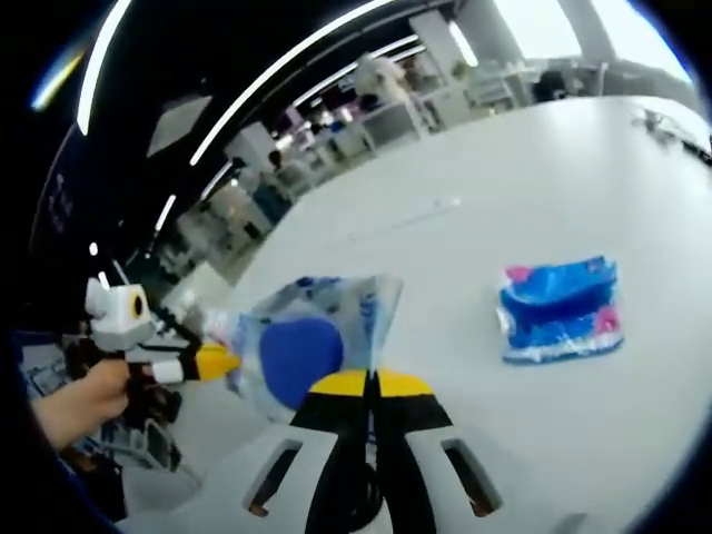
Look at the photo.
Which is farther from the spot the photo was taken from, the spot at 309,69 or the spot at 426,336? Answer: spot at 309,69
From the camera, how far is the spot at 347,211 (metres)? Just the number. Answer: 0.642
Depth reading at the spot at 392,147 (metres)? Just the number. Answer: 1.741
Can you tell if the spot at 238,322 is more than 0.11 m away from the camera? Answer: Yes.
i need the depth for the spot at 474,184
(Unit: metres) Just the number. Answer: 0.415
